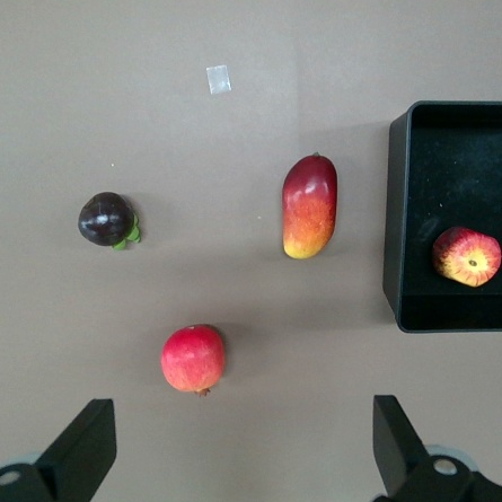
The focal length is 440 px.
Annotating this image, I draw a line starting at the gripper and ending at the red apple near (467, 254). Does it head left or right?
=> right
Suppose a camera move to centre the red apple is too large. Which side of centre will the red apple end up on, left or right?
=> left
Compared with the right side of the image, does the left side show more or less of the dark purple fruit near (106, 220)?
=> more
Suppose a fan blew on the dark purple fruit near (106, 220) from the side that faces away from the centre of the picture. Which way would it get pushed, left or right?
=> right
